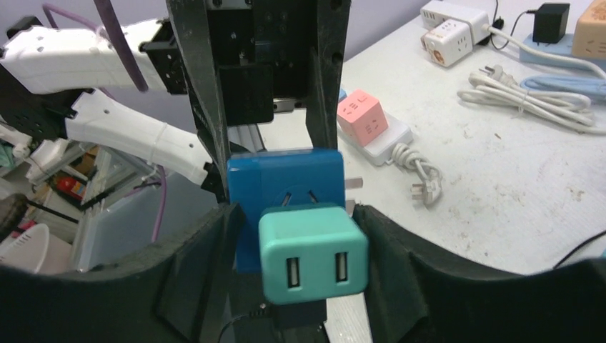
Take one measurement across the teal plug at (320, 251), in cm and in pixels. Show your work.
Real size ≈ 3.9 cm
Opposite edges: (261, 257), (368, 247)
Size in the image = sqrt((368 - 261)^2 + (257 - 247)^2) = 107 px
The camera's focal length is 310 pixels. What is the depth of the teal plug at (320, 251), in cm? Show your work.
Depth = focal length * real size / size in the image = 310 * 3.9 / 107 = 11.3 cm
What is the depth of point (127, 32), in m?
0.323
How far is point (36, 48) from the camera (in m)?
0.330
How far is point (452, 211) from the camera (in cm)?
42.1
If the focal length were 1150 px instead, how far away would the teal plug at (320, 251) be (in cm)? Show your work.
Depth = focal length * real size / size in the image = 1150 * 3.9 / 107 = 41.9 cm
